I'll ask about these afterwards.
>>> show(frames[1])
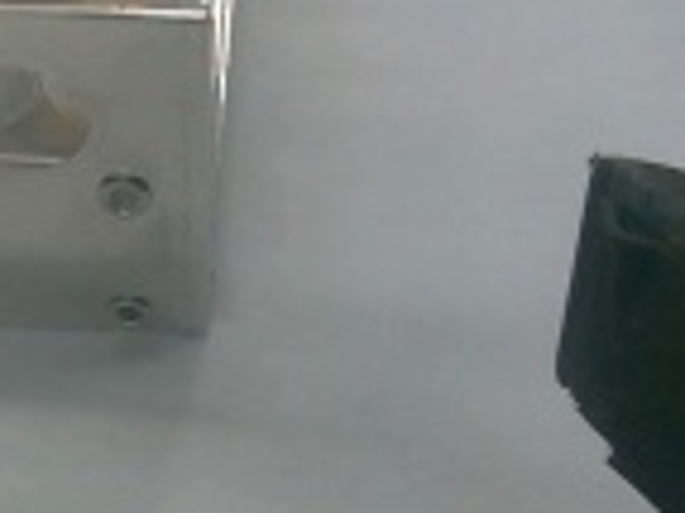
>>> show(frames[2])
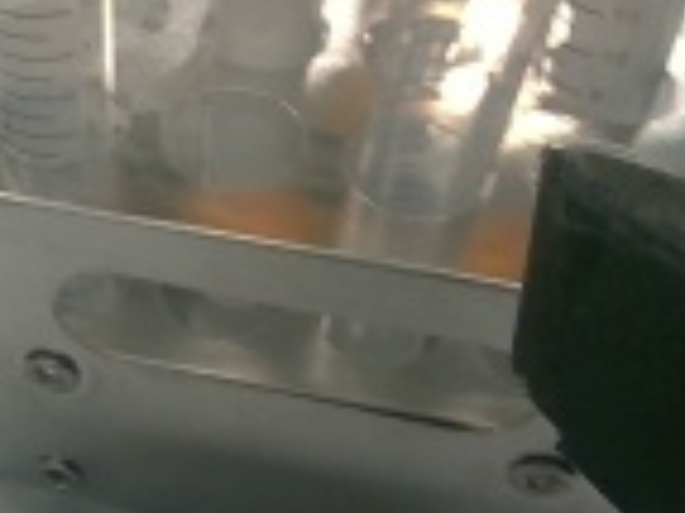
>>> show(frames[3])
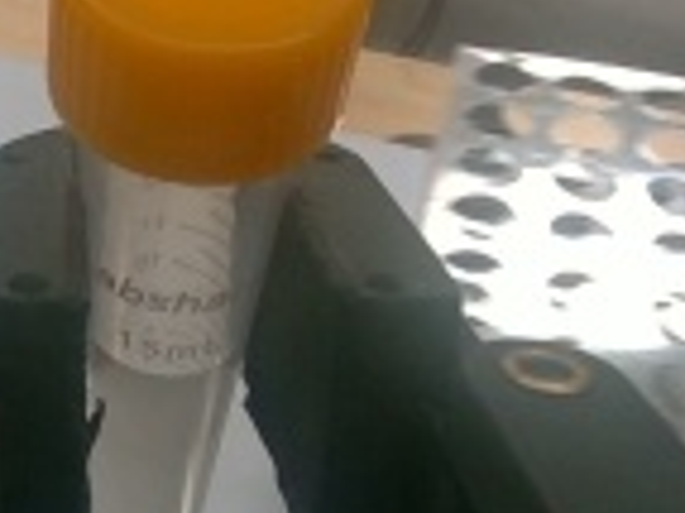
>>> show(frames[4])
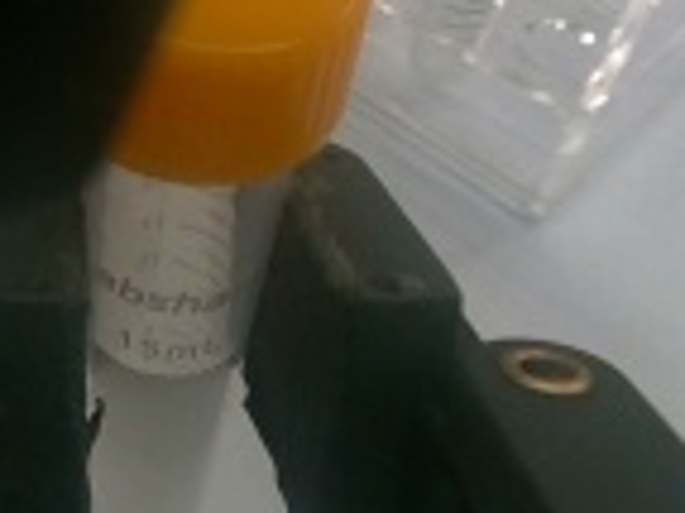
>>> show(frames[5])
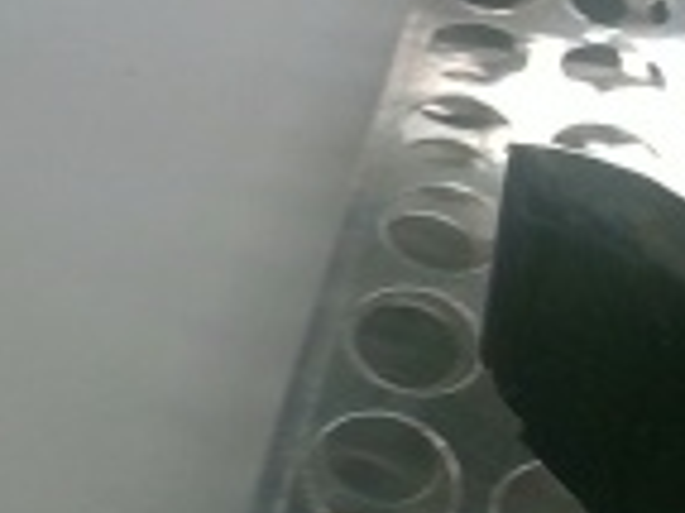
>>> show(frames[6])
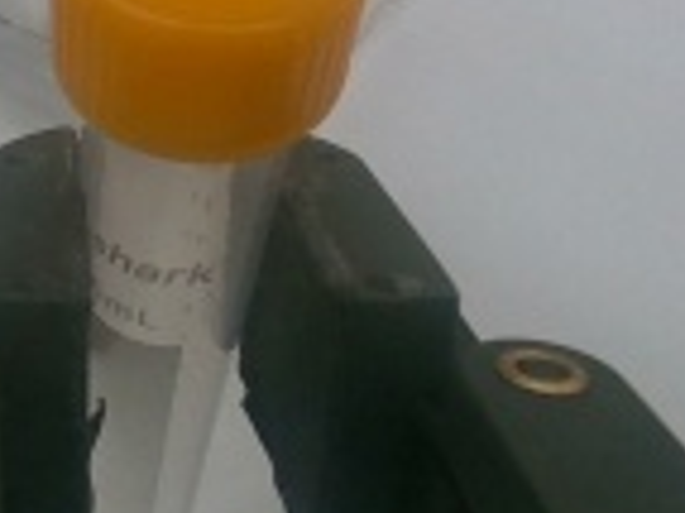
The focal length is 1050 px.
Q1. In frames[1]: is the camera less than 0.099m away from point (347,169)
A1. No

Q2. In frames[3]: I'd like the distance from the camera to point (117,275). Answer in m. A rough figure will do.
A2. About 0.08m

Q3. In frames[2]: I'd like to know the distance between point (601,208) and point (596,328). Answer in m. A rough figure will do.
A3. About 0.01m

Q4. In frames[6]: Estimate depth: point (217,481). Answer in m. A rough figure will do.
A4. About 0.20m

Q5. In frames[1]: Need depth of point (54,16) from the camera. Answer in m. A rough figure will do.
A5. About 0.14m

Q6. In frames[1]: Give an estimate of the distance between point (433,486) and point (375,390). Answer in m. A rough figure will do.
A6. About 0.02m

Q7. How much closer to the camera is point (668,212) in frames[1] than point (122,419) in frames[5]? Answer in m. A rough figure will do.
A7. 0.13m

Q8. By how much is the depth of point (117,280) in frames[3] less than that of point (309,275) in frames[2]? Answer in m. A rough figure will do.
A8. 0.05m

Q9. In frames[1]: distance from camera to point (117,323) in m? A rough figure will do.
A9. About 0.19m

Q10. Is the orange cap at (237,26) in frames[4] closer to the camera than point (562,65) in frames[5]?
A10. Yes

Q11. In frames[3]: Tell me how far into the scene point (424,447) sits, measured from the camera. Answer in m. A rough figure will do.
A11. About 0.08m

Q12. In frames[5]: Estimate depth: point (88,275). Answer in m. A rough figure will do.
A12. About 0.25m

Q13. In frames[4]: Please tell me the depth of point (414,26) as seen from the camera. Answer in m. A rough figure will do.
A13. About 0.24m

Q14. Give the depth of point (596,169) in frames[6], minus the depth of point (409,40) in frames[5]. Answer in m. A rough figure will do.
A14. 0.06m

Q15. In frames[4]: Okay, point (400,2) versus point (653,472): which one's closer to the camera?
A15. Point (653,472)

